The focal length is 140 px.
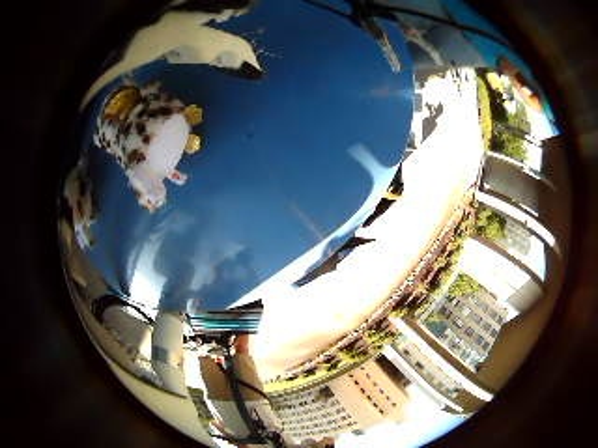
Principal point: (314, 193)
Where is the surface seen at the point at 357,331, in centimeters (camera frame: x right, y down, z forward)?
(157.2, 410.3, 356.8)

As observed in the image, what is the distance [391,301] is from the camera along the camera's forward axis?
11.401ft

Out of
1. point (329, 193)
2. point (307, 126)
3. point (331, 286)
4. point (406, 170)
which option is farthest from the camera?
point (331, 286)

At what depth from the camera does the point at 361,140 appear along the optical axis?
22.8cm

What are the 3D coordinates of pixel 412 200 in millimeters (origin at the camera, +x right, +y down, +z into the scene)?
(1631, -126, 1957)

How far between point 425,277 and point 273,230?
606.1 centimetres

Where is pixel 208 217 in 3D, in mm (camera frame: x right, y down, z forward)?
(-144, 13, 171)

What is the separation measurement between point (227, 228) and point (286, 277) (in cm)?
15.9

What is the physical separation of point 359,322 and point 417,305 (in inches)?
106.47

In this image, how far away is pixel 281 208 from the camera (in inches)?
8.39

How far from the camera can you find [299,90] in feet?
0.517

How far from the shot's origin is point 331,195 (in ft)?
0.798

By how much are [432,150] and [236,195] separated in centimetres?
277.4

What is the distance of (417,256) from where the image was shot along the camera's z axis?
3018 millimetres

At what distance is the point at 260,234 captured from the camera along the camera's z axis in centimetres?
21.4

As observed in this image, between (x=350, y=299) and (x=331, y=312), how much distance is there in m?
0.423

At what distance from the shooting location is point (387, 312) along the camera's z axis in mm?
3966

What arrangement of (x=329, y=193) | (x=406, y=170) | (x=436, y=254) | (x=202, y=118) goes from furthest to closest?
(x=436, y=254)
(x=406, y=170)
(x=329, y=193)
(x=202, y=118)

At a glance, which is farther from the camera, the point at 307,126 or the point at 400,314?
the point at 400,314

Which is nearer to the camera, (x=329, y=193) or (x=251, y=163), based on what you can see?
(x=251, y=163)

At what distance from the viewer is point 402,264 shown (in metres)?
2.694

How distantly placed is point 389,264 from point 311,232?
2.836m

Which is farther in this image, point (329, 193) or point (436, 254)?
point (436, 254)
